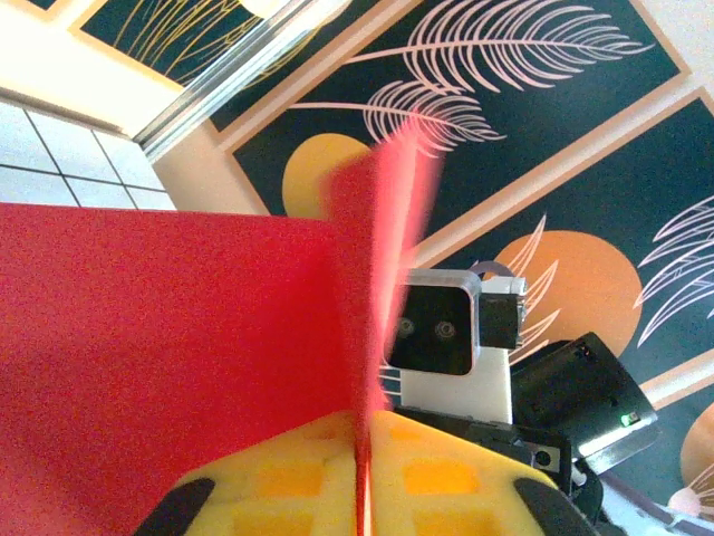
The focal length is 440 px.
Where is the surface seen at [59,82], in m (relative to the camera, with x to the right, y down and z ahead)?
(-0.386, -0.246, 0.571)

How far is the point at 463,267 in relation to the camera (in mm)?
689

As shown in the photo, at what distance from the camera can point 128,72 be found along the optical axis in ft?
2.065

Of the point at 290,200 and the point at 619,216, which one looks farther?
the point at 290,200

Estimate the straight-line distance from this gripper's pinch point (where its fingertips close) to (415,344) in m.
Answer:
0.105

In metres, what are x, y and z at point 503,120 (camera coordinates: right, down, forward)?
(0.224, -0.227, 0.662)

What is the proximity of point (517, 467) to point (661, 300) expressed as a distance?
703 mm

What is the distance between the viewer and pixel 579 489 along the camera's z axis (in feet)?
0.837

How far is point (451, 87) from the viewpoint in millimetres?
676

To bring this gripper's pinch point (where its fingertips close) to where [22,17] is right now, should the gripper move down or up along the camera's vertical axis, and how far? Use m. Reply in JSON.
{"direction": "up", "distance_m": 0.308}

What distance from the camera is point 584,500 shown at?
25.5cm

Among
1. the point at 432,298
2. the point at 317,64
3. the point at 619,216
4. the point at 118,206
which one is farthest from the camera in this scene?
the point at 317,64

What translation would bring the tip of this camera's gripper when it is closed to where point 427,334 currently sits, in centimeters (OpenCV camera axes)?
(3.0, -0.7, 9.8)

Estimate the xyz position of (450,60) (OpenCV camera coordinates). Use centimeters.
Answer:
(14.6, -32.2, 67.4)

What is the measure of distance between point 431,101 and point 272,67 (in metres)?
0.273

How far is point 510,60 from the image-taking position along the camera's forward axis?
654 mm

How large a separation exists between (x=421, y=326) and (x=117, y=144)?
0.660 m

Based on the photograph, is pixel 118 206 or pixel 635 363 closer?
pixel 118 206

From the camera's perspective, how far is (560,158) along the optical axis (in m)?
0.649

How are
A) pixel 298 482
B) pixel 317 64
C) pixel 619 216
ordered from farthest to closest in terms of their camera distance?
pixel 317 64
pixel 619 216
pixel 298 482

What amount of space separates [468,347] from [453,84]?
59.3 cm

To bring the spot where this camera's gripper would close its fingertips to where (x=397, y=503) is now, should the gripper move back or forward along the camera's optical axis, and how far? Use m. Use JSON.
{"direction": "back", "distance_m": 0.035}

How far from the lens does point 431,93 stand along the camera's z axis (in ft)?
2.242

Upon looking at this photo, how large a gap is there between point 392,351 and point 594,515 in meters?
0.175

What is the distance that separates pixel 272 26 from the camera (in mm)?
704

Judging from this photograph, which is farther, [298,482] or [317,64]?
[317,64]

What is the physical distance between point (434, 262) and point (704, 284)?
38.0cm
